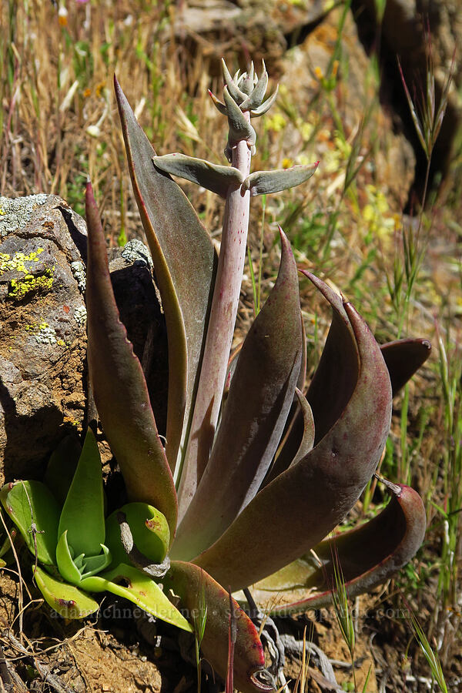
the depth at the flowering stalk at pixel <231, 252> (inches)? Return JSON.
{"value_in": 12.4}
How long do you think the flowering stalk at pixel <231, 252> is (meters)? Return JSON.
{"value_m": 0.157}
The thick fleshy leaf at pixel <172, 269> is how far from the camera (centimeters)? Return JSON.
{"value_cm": 32.4}
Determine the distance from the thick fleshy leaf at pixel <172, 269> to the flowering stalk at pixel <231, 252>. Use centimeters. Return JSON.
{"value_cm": 2.4}
